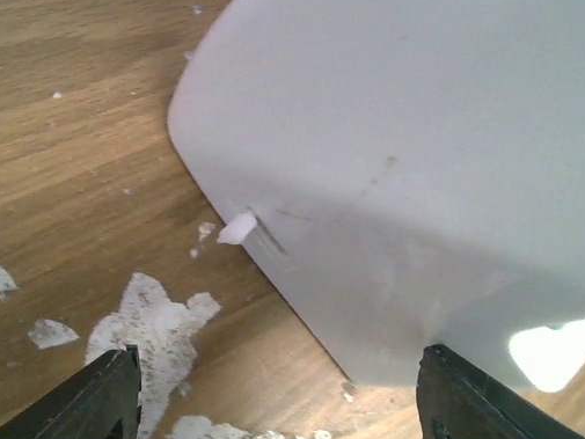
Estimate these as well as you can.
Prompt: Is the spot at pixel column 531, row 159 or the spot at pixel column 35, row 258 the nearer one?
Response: the spot at pixel column 531, row 159

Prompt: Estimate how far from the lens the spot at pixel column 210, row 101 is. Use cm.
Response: approximately 10.1 cm

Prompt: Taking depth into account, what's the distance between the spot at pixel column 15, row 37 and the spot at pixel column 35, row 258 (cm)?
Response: approximately 6.0 cm

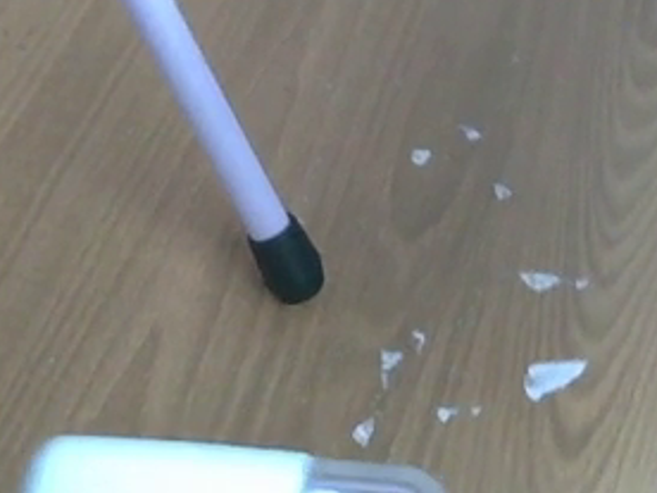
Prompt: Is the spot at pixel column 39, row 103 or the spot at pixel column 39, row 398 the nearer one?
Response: the spot at pixel column 39, row 398

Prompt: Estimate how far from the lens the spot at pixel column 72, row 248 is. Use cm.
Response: approximately 31.1 cm

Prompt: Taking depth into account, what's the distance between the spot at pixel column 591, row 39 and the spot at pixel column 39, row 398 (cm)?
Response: approximately 24.8 cm

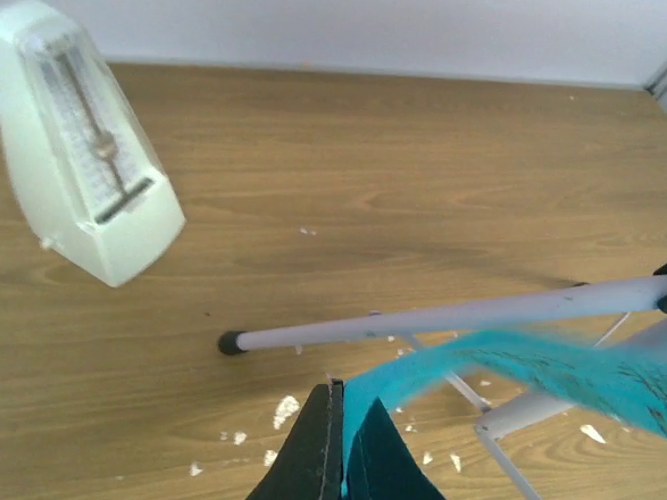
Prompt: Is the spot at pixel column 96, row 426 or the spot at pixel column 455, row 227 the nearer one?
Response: the spot at pixel column 96, row 426

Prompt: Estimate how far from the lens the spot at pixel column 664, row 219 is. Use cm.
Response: approximately 56.4 cm

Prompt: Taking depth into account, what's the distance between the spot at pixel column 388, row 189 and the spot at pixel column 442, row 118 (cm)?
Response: approximately 16.2 cm

